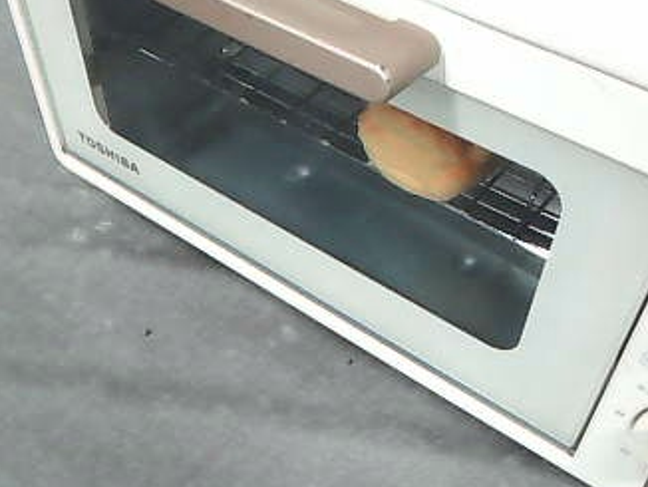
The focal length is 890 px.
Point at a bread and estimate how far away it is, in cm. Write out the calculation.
Position in the image: (422, 154)
Opposite edges: (359, 129), (475, 184)
Size in pixels = sqrt((475 - 359)**2 + (184 - 129)**2) = 128 px
True size ~ 4.9 cm
Depth = focal length * true size / size in pixels = 890 * 4.9 / 128 = 34.1 cm
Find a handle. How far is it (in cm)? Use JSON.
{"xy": [249, 2], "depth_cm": 26.5}
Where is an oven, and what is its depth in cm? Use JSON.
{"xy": [637, 317], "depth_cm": 27.8}
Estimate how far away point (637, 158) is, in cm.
23.9
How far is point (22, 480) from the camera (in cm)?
39.1
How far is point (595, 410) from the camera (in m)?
0.32
